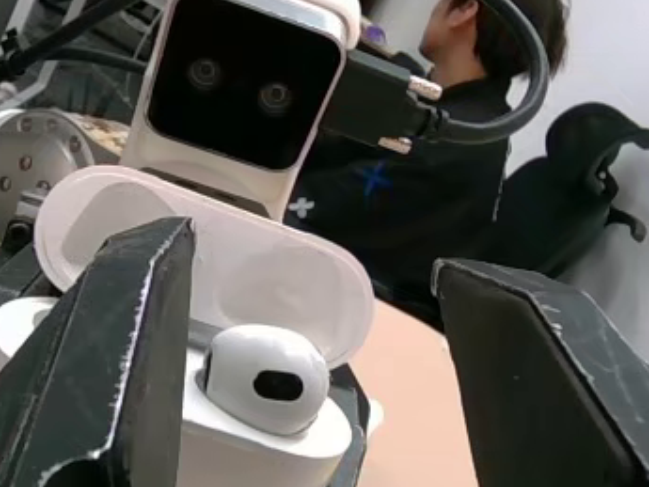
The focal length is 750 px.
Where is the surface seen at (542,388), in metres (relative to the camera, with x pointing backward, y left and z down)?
(-0.073, -0.021, 0.014)

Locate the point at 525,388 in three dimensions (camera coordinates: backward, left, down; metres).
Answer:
(-0.077, -0.020, 0.015)

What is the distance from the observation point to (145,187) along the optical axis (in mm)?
116

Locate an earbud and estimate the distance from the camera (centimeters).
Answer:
[266, 377], 10.6 centimeters

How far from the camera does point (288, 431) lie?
107 mm

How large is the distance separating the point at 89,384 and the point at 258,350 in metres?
0.05

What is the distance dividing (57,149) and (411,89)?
131 mm

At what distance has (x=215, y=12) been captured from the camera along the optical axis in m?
0.15

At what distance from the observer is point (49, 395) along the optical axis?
5.9 cm

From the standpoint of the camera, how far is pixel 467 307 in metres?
0.09

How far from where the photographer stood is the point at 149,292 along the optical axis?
0.233 ft

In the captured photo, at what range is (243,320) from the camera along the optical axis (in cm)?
11.3

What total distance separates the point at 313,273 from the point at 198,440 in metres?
0.03

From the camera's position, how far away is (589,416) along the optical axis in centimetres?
6.6

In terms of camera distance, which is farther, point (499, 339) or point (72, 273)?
point (72, 273)

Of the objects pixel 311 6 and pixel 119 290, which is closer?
pixel 119 290

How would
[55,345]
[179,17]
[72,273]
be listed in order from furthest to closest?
1. [179,17]
2. [72,273]
3. [55,345]
